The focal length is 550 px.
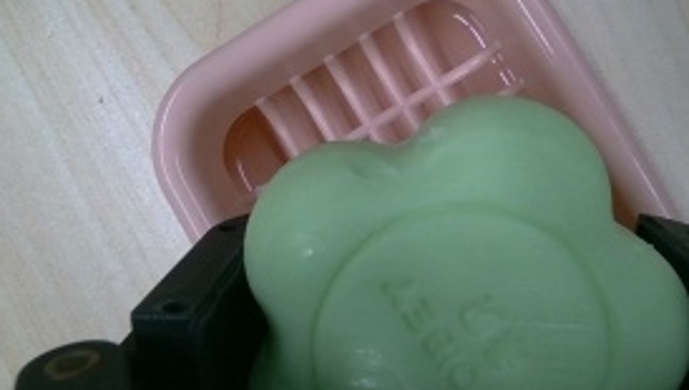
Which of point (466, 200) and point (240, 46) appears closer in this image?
point (466, 200)

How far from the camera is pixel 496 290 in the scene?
6.6 cm

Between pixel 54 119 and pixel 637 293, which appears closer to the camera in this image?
pixel 637 293

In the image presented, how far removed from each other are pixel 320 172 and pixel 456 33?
6.3 centimetres

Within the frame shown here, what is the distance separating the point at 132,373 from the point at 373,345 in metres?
0.029

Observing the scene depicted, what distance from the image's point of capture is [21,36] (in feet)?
0.502

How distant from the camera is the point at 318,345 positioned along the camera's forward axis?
71mm

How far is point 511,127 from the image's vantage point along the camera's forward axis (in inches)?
2.75

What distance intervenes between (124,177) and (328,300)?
0.320ft

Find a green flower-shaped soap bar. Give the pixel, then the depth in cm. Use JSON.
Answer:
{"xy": [458, 308], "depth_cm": 6.7}

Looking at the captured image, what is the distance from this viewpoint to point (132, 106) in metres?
0.149

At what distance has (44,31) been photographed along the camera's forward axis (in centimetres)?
15.2

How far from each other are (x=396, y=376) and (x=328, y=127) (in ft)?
0.220

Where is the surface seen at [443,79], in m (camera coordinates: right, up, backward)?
(0.022, 0.026, -0.120)

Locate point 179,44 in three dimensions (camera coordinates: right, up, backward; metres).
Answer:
(-0.042, 0.039, -0.147)

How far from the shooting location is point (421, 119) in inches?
4.76

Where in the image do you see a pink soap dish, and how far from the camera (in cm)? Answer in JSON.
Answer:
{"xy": [370, 44], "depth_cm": 11.7}

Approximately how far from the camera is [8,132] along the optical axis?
6.04 inches

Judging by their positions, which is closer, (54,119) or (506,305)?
(506,305)
